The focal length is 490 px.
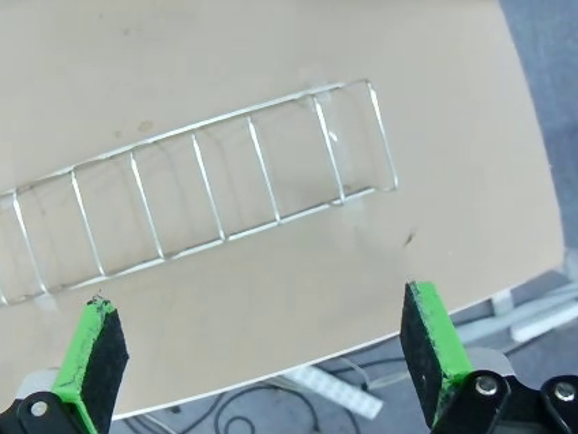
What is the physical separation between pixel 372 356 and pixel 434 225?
101.7cm

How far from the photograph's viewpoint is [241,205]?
37.9 cm

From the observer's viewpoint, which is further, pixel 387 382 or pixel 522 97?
pixel 387 382

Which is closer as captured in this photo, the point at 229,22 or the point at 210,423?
the point at 229,22

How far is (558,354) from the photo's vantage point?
4.545 ft

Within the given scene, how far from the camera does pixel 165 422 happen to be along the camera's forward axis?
4.279 ft

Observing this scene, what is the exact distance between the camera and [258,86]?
370mm

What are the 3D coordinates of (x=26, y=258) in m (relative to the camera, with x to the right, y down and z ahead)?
(-0.217, 0.036, 0.372)

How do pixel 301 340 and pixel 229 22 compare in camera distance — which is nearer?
pixel 229 22

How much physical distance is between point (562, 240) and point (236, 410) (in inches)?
44.09

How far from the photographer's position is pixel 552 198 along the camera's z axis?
0.399 meters

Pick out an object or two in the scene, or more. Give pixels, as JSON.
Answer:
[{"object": "wire rack", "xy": [166, 201]}]

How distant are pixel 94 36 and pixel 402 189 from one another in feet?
0.902

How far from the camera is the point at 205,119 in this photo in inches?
14.56

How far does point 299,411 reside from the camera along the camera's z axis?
133.1cm

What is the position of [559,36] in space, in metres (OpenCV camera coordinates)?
(0.814, -0.530, 1.262)

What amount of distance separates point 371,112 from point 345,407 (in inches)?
44.96

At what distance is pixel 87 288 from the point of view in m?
0.378
